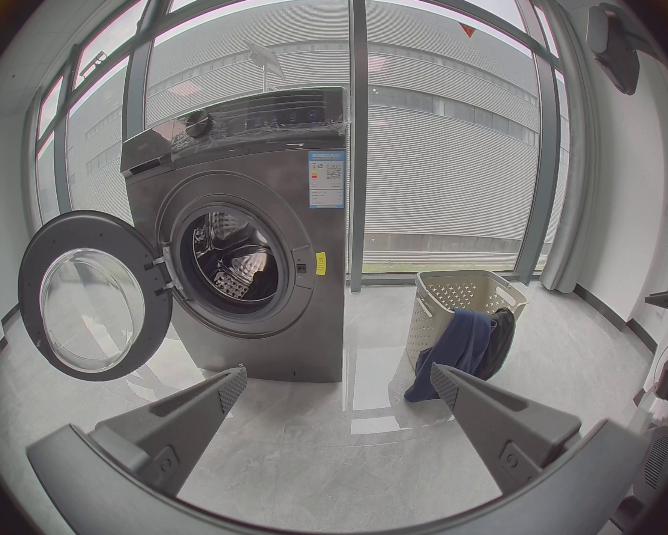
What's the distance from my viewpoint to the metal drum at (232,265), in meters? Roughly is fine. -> I'd say 0.77 meters.
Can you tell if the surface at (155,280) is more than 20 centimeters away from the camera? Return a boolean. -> True
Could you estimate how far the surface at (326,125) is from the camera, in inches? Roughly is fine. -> Depth: 12 inches.
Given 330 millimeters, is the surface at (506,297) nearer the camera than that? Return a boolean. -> False
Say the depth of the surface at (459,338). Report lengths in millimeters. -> Around 448 millimeters.
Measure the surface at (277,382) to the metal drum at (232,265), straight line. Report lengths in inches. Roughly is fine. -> Somewhere around 20 inches.
